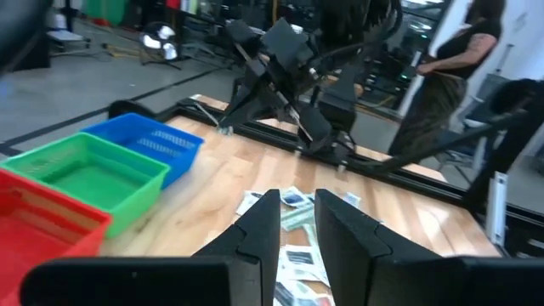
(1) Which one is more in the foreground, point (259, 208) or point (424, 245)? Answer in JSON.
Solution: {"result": "point (259, 208)"}
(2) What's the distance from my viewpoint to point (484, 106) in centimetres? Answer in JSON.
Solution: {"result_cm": 231.6}
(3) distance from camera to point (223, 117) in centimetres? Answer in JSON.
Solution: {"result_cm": 34.2}
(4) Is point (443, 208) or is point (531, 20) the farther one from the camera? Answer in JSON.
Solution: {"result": "point (531, 20)"}
